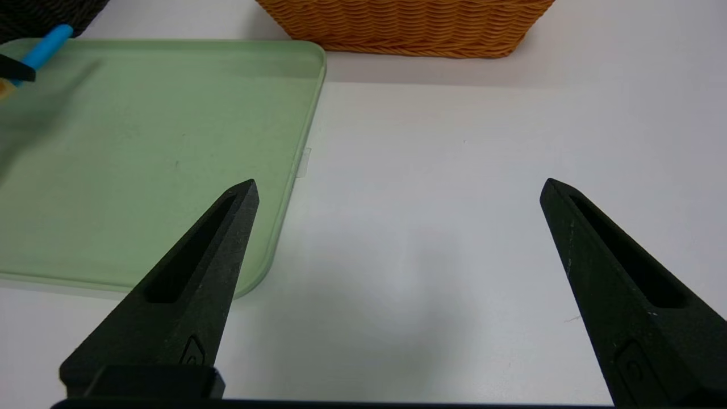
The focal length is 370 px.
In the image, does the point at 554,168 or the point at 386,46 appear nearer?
the point at 554,168

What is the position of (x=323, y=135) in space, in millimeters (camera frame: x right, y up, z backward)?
(-36, 63, -315)

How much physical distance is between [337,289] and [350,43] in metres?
0.248

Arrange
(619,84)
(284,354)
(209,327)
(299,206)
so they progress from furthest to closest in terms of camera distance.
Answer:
(619,84), (299,206), (284,354), (209,327)

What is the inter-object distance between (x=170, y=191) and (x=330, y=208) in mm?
130

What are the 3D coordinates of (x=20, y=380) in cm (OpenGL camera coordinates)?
(-20.6, -10.2, -21.9)

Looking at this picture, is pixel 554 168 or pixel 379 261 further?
pixel 554 168

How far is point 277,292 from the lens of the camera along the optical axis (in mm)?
239

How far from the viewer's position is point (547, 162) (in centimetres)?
28.4

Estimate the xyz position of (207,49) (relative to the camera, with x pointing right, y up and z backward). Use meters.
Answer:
(-0.167, 0.169, -0.385)

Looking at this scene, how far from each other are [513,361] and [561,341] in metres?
0.031

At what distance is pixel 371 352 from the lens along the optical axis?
0.705ft

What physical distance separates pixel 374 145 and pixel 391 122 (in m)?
0.029

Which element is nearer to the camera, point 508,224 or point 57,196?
point 508,224

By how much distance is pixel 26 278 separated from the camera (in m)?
0.254

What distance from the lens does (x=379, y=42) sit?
35.5 cm

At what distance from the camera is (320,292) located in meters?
0.237

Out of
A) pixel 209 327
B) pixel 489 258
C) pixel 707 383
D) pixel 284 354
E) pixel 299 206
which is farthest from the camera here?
pixel 299 206

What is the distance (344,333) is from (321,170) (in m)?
0.129

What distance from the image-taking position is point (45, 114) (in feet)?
1.152

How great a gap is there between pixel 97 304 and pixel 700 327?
30.0 centimetres

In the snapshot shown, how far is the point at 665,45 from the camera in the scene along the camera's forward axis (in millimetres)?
351

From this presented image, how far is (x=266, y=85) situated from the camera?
35.1 centimetres
